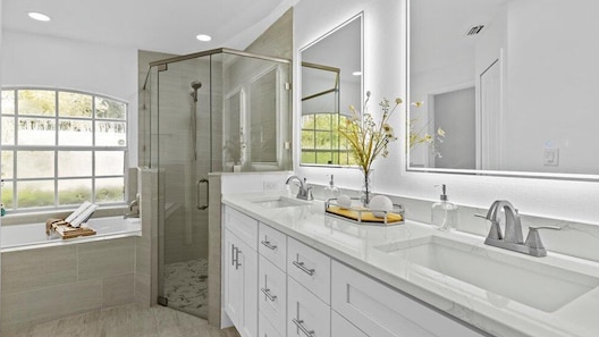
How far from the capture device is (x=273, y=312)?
4.73 feet

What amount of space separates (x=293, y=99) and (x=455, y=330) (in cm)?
216

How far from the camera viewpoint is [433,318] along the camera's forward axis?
0.69 m

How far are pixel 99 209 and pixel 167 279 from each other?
1.54m

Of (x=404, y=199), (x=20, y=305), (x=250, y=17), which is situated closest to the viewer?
(x=404, y=199)

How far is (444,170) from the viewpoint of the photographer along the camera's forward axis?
1.39 m

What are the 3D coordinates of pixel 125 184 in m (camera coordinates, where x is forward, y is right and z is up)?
(3.65, -2.12, -0.19)

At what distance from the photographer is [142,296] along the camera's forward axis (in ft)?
8.25

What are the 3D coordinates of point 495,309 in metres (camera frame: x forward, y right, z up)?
(0.60, 0.37, -0.26)

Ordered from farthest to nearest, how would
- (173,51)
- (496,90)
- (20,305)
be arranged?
(173,51) > (20,305) > (496,90)

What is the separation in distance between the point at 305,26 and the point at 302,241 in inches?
73.0

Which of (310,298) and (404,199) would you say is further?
(404,199)

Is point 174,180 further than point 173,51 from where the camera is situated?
No

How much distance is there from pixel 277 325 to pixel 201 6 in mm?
2485

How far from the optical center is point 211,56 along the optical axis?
247 centimetres

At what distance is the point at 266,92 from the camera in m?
2.61

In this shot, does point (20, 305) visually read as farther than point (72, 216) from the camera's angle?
No

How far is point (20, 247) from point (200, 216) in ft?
4.17

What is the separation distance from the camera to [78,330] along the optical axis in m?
2.12

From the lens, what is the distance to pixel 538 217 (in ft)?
3.45

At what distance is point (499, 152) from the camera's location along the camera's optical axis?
1179mm

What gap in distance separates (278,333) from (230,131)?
1.63 meters

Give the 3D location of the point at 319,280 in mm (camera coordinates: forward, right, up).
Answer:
(1088, 67, -392)
